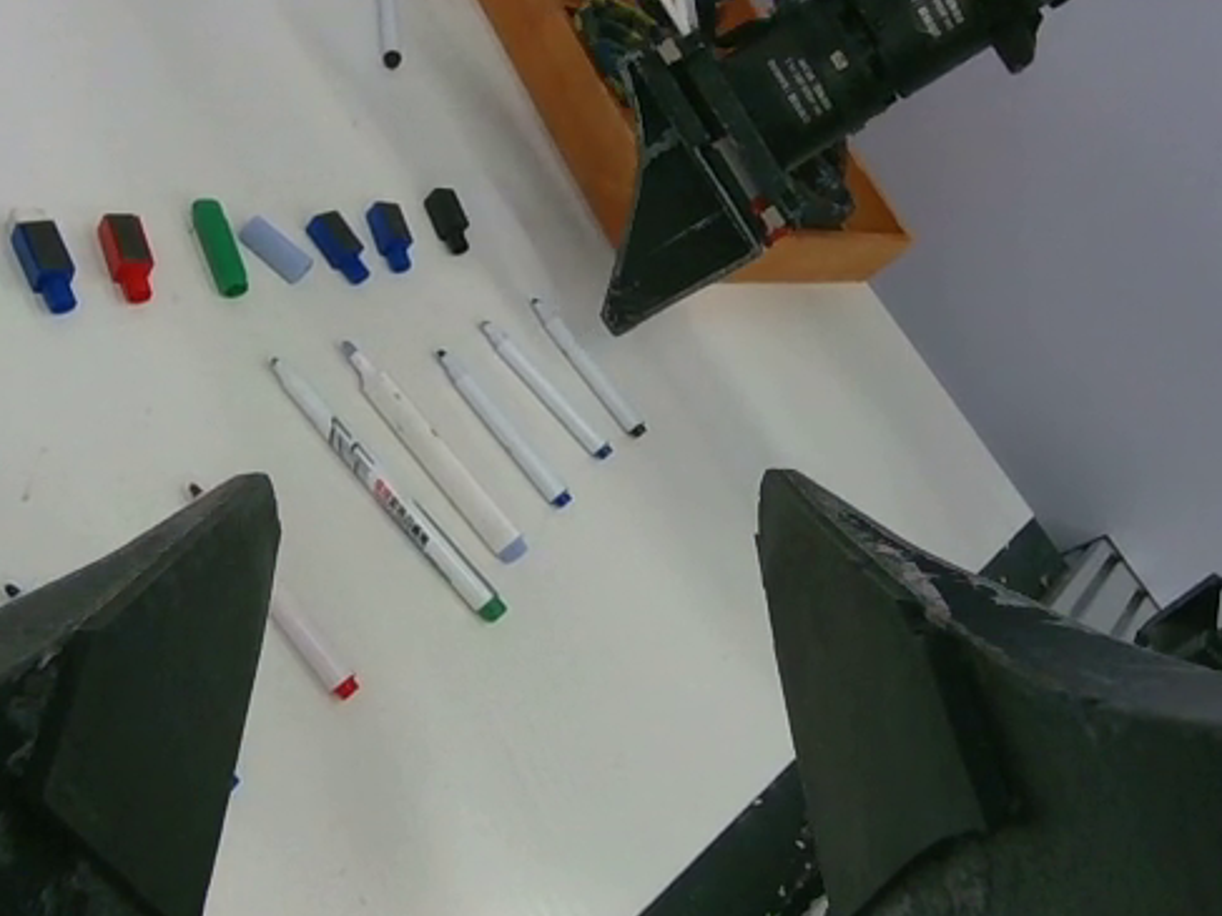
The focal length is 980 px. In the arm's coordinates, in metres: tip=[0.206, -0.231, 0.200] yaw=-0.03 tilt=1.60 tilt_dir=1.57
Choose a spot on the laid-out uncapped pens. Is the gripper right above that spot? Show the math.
Laid-out uncapped pens: at (503, 430)
Going straight down, the gripper lands at: (141, 826)
Offset right in the image ≈ 0.108 m
Offset up in the image ≈ 0.178 m
Image right, in the arm's axes = (cos(yaw), sin(yaw)) = (cos(-0.03), sin(-0.03)) = (1.000, -0.030)
Image up, in the arm's axes = (-sin(yaw), cos(yaw)) = (0.030, 1.000)
Move = offset right × image right + offset up × image up = 0.108 × (1.000, -0.030) + 0.178 × (0.030, 1.000) = (0.113, 0.175) m
New position = tip + move = (0.206, -0.231) + (0.113, 0.175) = (0.319, -0.056) m
Length of the move = √(0.113² + 0.175²) = 0.208 m
Lined up (within 0.02 m)? 0.208 ≥ 0.02, so no
